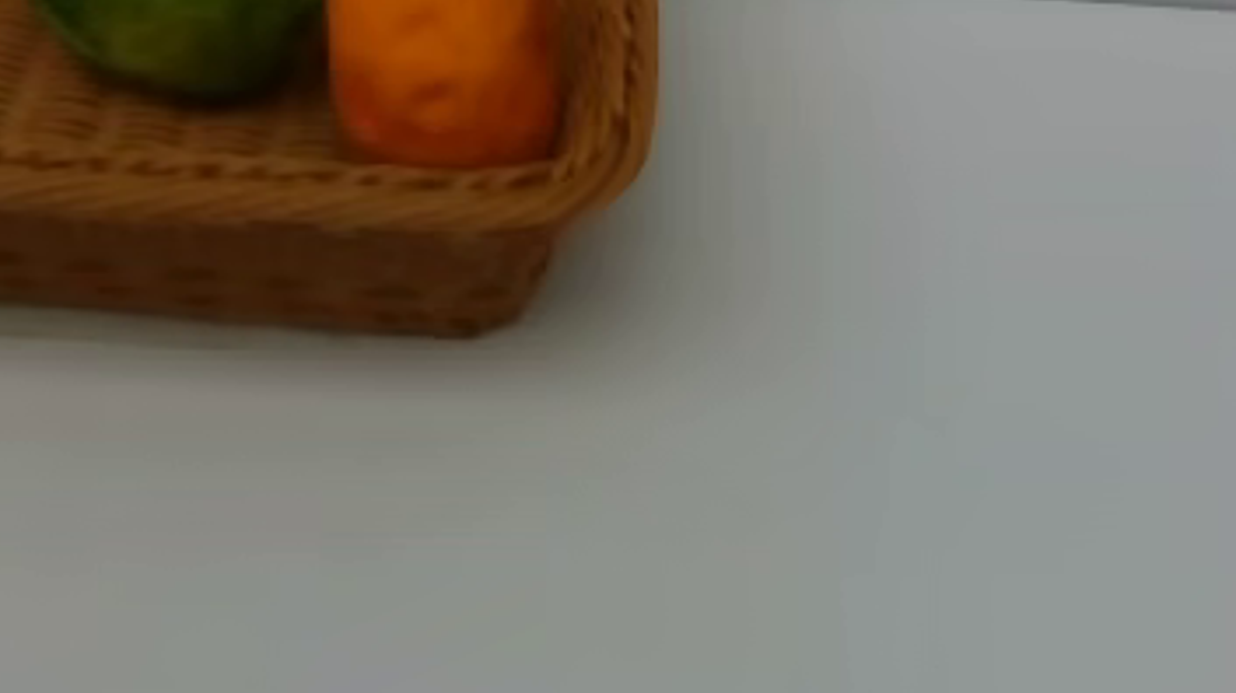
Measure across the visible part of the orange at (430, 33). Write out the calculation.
True size ≈ 5.7 cm
Edge pixels: (330, 33), (554, 33)
Size in pixels = 554 - 330 = 224 px
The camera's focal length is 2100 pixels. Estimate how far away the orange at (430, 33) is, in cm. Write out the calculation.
Depth = focal length × true size / size in pixels = 2100 × 5.7 / 224 = 53.4 cm
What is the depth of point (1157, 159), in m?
0.613
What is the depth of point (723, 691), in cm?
47.6
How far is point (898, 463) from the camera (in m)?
0.527
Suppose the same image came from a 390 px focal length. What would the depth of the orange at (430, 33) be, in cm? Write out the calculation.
Depth = focal length × true size / size in pixels = 390 × 5.7 / 224 = 9.9 cm
